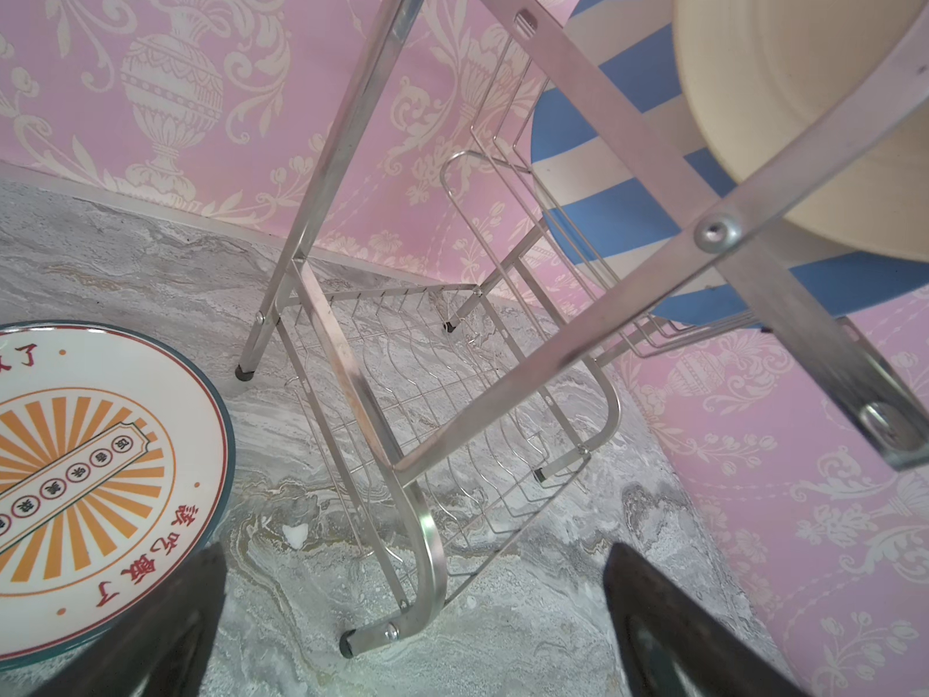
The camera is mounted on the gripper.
**The dish rack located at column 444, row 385 - right of the hand or not? (Y/N)**
Y

**Relative to my gripper, is the cream plate located at column 49, row 437 on the left or the right?**
left

**Would the dish rack remain out ahead of the end effector after it moves 70 cm forward? (Y/N)**
N

**If the gripper moves 20 cm in the direction it points, is it still short of the cream plate located at column 49, row 437, or not? (Y/N)**
N

